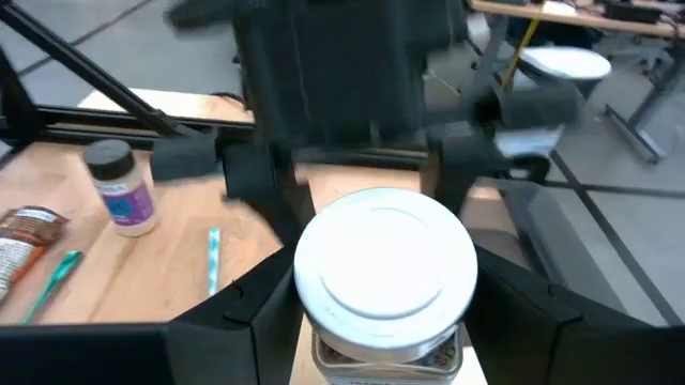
the spot at [62, 86] camera range ... 81.7 inches
range to the spot at [436, 168] ... 5.7 inches
the spot at [216, 234] z-depth ... 16.6 inches
less depth (the spot at [668, 18] vs the spot at [335, 19]) ... the spot at [335, 19]
d(the spot at [279, 275], the spot at [335, 19]) ... 2.7 inches
the spot at [279, 275] z-depth ... 3.1 inches
real distance the spot at [62, 86] to the spot at [668, 18] ... 133.6 inches
